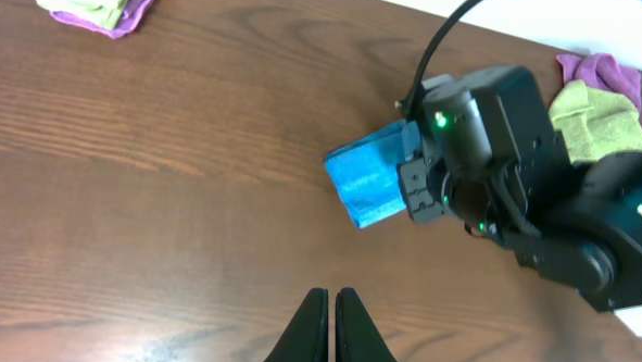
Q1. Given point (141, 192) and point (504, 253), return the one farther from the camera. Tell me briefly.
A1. That would be point (504, 253).

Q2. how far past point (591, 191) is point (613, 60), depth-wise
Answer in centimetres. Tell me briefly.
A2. Estimated 45.8 cm.

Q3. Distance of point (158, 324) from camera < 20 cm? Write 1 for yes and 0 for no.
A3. 0

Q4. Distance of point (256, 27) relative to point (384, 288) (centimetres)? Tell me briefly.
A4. That's roughly 42.7 cm.

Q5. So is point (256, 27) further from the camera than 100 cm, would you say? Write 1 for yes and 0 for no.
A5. 0

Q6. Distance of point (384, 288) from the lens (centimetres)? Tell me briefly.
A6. 48.6 cm from the camera.

